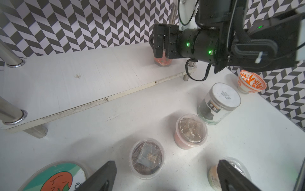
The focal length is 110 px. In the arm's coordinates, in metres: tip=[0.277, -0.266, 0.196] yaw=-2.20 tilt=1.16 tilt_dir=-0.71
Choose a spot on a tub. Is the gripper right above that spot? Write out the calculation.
Tub: at (146, 158)
Spot straight below the gripper: (149, 178)
Gap right in the picture ≈ -0.008 m
Gap up in the picture ≈ 0.029 m
Picture right, in the arm's axes = (cos(yaw), sin(yaw)) = (cos(-2.20), sin(-2.20)) = (-0.589, -0.808)
Picture up, in the arm's axes = (-sin(yaw), cos(yaw)) = (0.808, -0.589)
Move = gap right · picture right + gap up · picture up = -0.008 · (-0.589, -0.808) + 0.029 · (0.808, -0.589) = (0.028, -0.011) m
Target = tip + move = (0.277, -0.266) + (0.028, -0.011) = (0.305, -0.277) m
Length of the move = √(0.028² + (-0.011)²) = 0.030 m
Lined up (within 0.02 m)? 0.030 ≥ 0.02, so no
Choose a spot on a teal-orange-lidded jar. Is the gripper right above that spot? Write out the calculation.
Teal-orange-lidded jar: at (54, 178)
Spot straight below the gripper: (149, 178)
Gap right in the picture ≈ -0.133 m
Gap up in the picture ≈ -0.004 m
Picture right, in the arm's axes = (cos(yaw), sin(yaw)) = (cos(-2.20), sin(-2.20)) = (-0.589, -0.808)
Picture up, in the arm's axes = (-sin(yaw), cos(yaw)) = (0.808, -0.589)
Move = gap right · picture right + gap up · picture up = -0.133 · (-0.589, -0.808) + (-0.004) · (0.808, -0.589) = (0.075, 0.110) m
Target = tip + move = (0.277, -0.266) + (0.075, 0.110) = (0.352, -0.156) m
Length of the move = √(0.075² + 0.110²) = 0.133 m
Lined up (within 0.02 m)? 0.133 ≥ 0.02, so no
